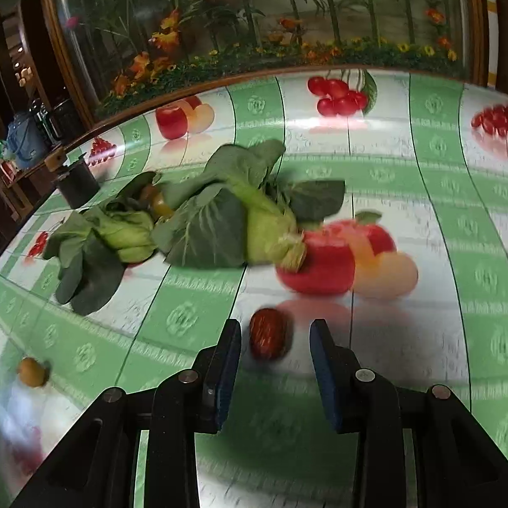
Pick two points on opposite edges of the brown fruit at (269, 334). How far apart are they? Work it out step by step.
Actual size ~ 1.8 cm
Opposite edges: (249, 333), (287, 335)
Size in the image = sqrt((287 - 249)**2 + (335 - 333)**2) = 38 px
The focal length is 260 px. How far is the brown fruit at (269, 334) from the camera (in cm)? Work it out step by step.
Depth = focal length * actual size / size in the image = 260 * 1.8 / 38 = 12.3 cm
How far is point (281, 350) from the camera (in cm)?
12.4
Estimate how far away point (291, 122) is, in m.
0.248
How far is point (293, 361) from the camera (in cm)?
12.1
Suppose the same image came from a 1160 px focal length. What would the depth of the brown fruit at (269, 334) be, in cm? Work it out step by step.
Depth = focal length * actual size / size in the image = 1160 * 1.8 / 38 = 54.9 cm
